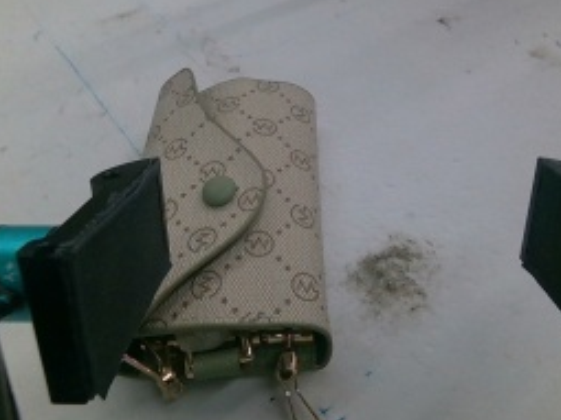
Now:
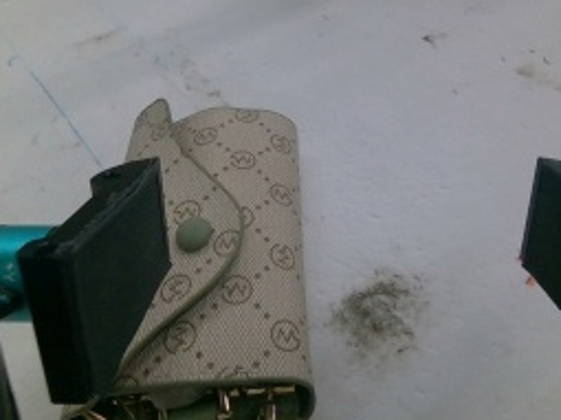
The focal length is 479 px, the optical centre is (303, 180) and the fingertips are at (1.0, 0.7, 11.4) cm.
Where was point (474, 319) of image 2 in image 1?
[484, 282]
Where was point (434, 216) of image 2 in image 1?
[447, 187]
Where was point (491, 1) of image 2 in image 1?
out of view
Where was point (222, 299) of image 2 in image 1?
[245, 251]
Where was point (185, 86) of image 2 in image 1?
[206, 62]
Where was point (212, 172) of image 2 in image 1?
[236, 136]
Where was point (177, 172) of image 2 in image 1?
[202, 135]
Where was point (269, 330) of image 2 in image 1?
[290, 281]
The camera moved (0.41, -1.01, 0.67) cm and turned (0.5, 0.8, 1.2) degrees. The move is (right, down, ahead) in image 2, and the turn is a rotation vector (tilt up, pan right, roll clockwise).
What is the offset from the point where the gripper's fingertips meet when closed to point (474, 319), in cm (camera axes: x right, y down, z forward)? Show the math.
In image 1: (484, 282)
Lens distortion: small
With the camera's turn undone = (484, 282) rotated by (-0.5, -0.8, -1.2) degrees = (479, 282)
Shift in y = 282 - 319 = -37 px
Pixels from centre = 282 - 180 = 102 px
Depth = (focal length * move down - pixels from centre * move ahead) / shift = (479 * (-1.01) - 102 * 0.67) / (-37) = (-483.79 - 68.34) / (-37) = -552.13 / (-37) = 14.9 cm
Right of the camera = (x - centre x) * depth / focal length = (474 - 303) * 14.9 / 479 = 5.3 cm
Down from the camera = (y - centre y) * depth / focal length = (319 - 180) * 14.9 / 479 = 4.3 cm
Offset = (right, down, depth) - fingertips = (5.3, 4.3, 14.9) - (1.0, 0.7, 11.4) = (4.3, 3.6, 3.5) cm
Would closing now pinch that exact spot? no
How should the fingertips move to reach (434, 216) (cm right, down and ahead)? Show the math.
In image 1: (447, 187)
Lens distortion: small
With the camera's turn undone = (447, 187) rotated by (-0.5, -0.8, -1.2) degrees = (440, 188)
Shift in y = 188 - 216 = -28 px
Pixels from centre = 188 - 180 = 8 px
Depth = (focal length * move down - pixels from centre * move ahead) / shift = (479 * (-1.01) - 8 * 0.67) / (-28) = (-483.79 - 5.36) / (-28) = -489.15 / (-28) = 17.5 cm
Right of the camera = (x - centre x) * depth / focal length = (434 - 303) * 17.5 / 479 = 4.8 cm
Down from the camera = (y - centre y) * depth / focal length = (216 - 180) * 17.5 / 479 = 1.3 cm
Offset = (right, down, depth) - fingertips = (4.8, 1.3, 17.5) - (1.0, 0.7, 11.4) = (3.8, 0.6, 6.1) cm
Would closing now pinch that exact spot? no
